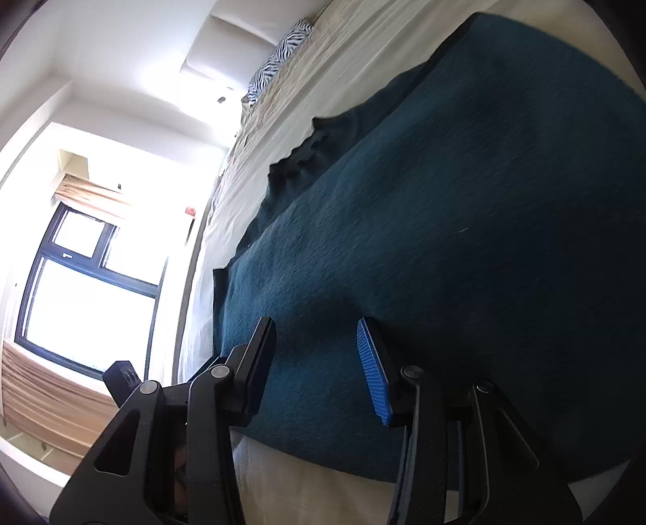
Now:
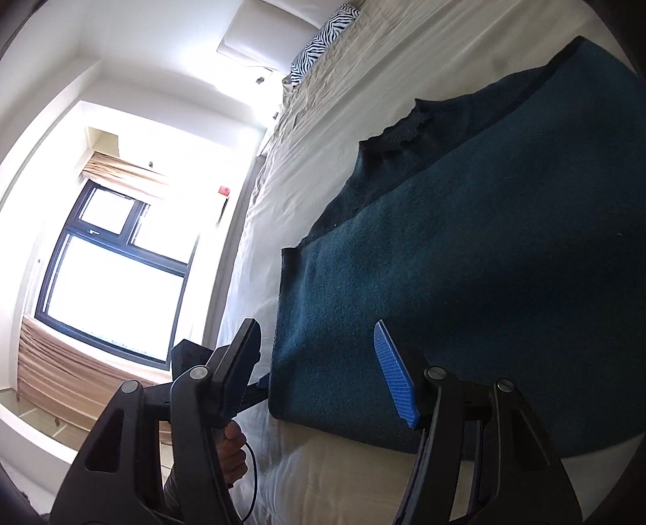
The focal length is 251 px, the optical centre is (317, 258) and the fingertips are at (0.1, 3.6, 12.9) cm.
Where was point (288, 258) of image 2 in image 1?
[218, 278]
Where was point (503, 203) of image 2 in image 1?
[352, 215]
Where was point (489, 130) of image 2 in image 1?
[365, 138]
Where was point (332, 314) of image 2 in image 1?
[237, 327]
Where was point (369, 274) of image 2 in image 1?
[258, 290]
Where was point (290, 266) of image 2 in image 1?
[220, 286]
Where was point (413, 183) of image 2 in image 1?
[298, 202]
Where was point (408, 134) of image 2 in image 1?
[308, 153]
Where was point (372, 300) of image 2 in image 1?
[258, 314]
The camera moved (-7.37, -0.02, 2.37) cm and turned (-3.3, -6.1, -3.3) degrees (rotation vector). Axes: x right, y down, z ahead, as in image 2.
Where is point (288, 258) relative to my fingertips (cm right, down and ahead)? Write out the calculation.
Match in image 1: (218, 278)
Lens distortion: too large to triangulate
Depth by eye: about 37.2 cm
Right of the camera = (x - centre x) * depth / focal length = (288 - 317) * 37.2 / 251 = -4.3 cm
Down from the camera = (y - centre y) * depth / focal length = (258 - 258) * 37.2 / 251 = 0.0 cm
From the fingertips = (right, down, depth) - fingertips = (-4.3, 0.0, 37.2) - (0.1, 3.6, 12.9) = (-4.4, -3.6, 24.3) cm
Is that point where the fingertips would close? no
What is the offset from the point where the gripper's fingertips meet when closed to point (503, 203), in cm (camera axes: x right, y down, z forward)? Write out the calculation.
Match in image 1: (352, 215)
Lens distortion: too large to triangulate
Depth by eye: about 12.9 cm
Right of the camera: about 12.3 cm
Down from the camera: about -3.6 cm
From the fingertips = (right, down, depth) - fingertips = (12.3, -3.6, 12.9) - (0.1, 3.6, 12.9) = (12.2, -7.2, 0.0) cm
Is that point where the fingertips would close? no
